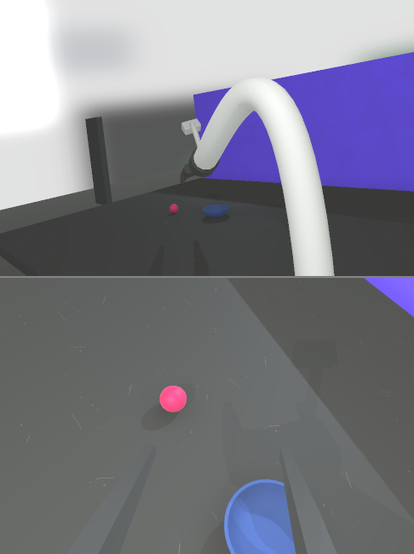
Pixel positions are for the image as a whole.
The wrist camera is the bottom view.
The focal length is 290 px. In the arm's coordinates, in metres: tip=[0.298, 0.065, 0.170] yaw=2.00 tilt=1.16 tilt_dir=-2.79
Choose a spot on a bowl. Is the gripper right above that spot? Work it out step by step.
Bowl: pixel (260, 526)
Going straight down, the gripper lands at: (199, 518)
Error right in the picture: about 0.056 m
Error up in the picture: about -0.003 m
Picture right, in the arm's axes = (cos(yaw), sin(yaw)) = (cos(2.00), sin(2.00)) = (-0.416, 0.909)
Picture up, in the arm's axes = (-sin(yaw), cos(yaw)) = (-0.909, -0.416)
Move = error right * picture right + error up * picture up = 0.056 * (-0.416, 0.909) + (-0.003) * (-0.909, -0.416) = (-0.021, 0.052) m
Goal = tip + move = (0.298, 0.065) + (-0.021, 0.052) = (0.277, 0.117) m
Length of the move = sqrt((-0.021)^2 + 0.052^2) = 0.056 m
Lined up (within 0.02 m)? 0.056 >= 0.02, so no
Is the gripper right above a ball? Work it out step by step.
Ball: pixel (173, 398)
Going straight down, the gripper lands at: (199, 518)
Error right in the picture: about -0.043 m
Error up in the picture: about 0.113 m
Picture right, in the arm's axes = (cos(yaw), sin(yaw)) = (cos(2.00), sin(2.00)) = (-0.416, 0.909)
Picture up, in the arm's axes = (-sin(yaw), cos(yaw)) = (-0.909, -0.416)
Move = error right * picture right + error up * picture up = -0.043 * (-0.416, 0.909) + 0.113 * (-0.909, -0.416) = (-0.085, -0.086) m
Goal = tip + move = (0.298, 0.065) + (-0.085, -0.086) = (0.213, -0.021) m
Length of the move = sqrt((-0.085)^2 + (-0.086)^2) = 0.121 m
Lined up (within 0.02 m)? 0.121 >= 0.02, so no
